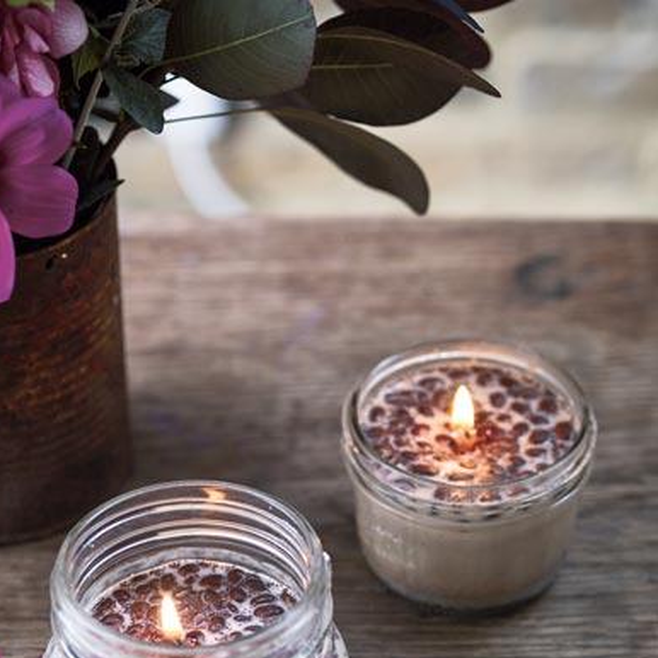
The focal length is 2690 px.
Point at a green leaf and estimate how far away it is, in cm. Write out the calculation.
Pixel: (382, 77)
Edges: (311, 70), (496, 91)
Apparent size = sqrt((496 - 311)^2 + (91 - 70)^2) = 186 px
True size ≈ 6.0 cm
Distance from the camera = focal length * true size / apparent size = 2690 * 6.0 / 186 = 86.8 cm
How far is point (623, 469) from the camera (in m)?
0.961
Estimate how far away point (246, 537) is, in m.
0.854
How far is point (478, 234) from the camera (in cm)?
107.3
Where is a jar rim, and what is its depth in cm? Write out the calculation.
Pixel: (186, 653)
Edges: (50, 582), (329, 578)
Apparent size = sqrt((329 - 50)^2 + (582 - 578)^2) = 279 px
True size ≈ 8.3 cm
Distance from the camera = focal length * true size / apparent size = 2690 * 8.3 / 279 = 80.0 cm
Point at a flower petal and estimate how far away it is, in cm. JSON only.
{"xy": [28, 133], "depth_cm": 79.6}
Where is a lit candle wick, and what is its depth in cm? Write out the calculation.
Pixel: (462, 416)
Edges: (461, 384), (464, 449)
Apparent size = sqrt((464 - 461)^2 + (449 - 384)^2) = 65 px
True size ≈ 2.2 cm
Distance from the camera = focal length * true size / apparent size = 2690 * 2.2 / 65 = 91.0 cm
